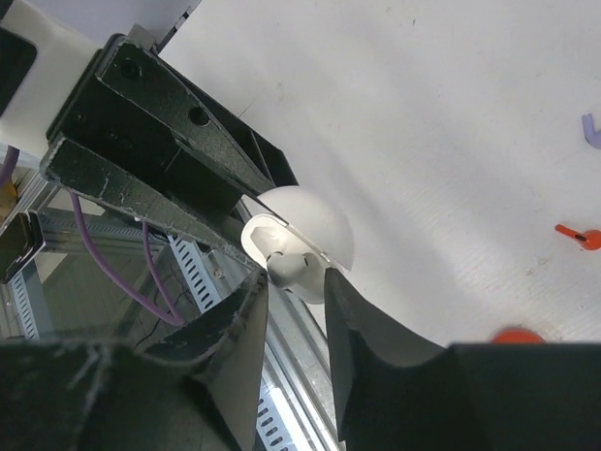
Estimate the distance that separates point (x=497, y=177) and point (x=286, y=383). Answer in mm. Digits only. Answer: 296
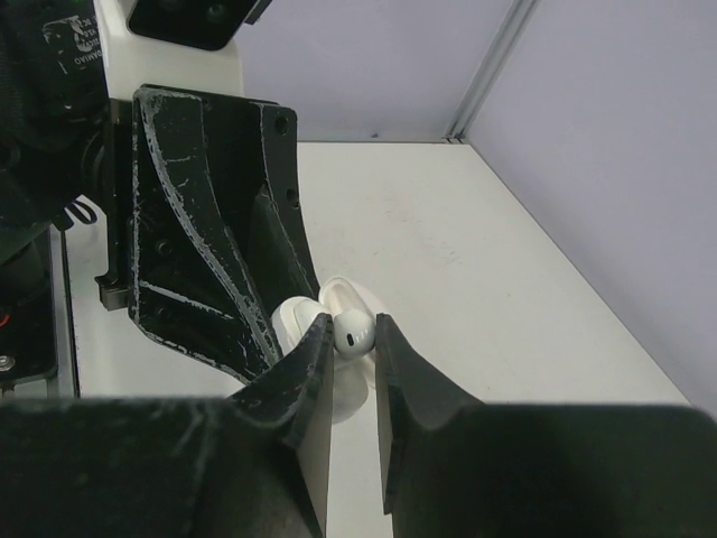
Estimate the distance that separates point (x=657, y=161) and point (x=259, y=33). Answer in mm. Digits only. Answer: 599
